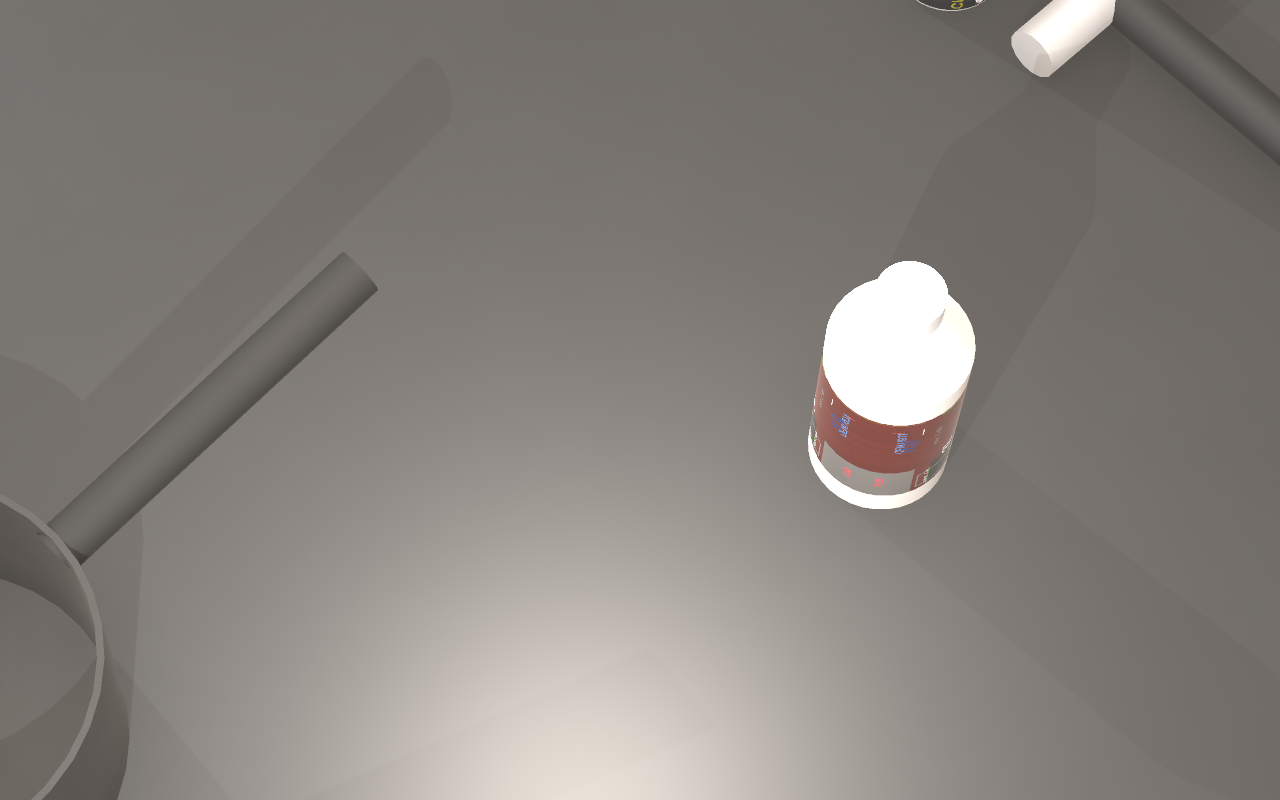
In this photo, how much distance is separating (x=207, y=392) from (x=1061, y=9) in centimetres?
46.4

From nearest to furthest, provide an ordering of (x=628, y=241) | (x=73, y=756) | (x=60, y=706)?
(x=73, y=756) → (x=60, y=706) → (x=628, y=241)

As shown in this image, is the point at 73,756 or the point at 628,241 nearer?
the point at 73,756

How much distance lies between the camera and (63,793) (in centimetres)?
118.3

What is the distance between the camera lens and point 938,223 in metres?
1.397

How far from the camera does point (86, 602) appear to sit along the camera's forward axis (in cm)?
122.4

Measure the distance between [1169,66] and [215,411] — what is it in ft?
1.635

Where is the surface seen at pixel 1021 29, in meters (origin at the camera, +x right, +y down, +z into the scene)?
(0.182, -0.177, 1.420)

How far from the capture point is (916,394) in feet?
4.058

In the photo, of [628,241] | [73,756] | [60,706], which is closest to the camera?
[73,756]

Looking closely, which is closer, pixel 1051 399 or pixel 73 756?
pixel 73 756

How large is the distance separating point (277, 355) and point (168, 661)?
156 millimetres

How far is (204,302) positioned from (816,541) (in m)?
0.303

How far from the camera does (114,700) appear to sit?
4.021 ft

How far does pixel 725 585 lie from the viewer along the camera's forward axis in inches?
51.73

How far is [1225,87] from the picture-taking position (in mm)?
1406

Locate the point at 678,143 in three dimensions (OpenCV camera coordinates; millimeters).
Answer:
(18, -122, 1413)

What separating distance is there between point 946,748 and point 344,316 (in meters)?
0.319

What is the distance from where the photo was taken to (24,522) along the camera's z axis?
122.5 cm

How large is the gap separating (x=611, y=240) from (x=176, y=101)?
22.0cm

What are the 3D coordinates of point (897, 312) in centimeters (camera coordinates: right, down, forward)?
(10.5, -3.6, 121.0)

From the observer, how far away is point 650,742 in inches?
50.44
